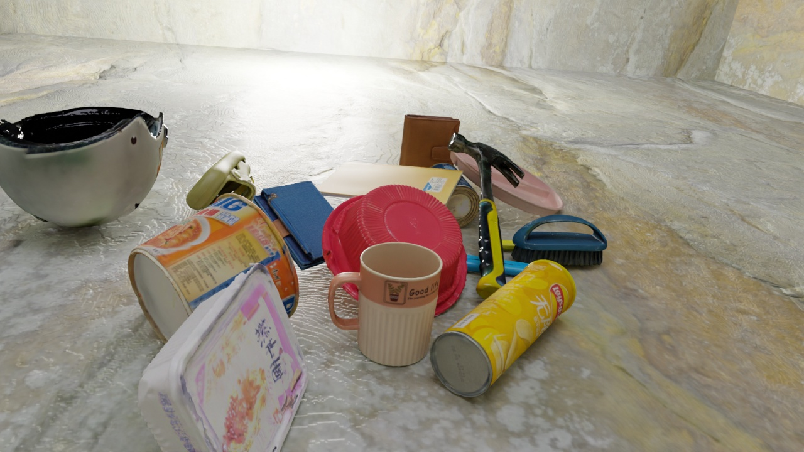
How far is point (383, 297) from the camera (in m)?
0.561
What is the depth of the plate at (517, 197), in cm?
103.8
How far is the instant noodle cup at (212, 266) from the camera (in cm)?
58.7
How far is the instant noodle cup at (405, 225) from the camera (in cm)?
70.6
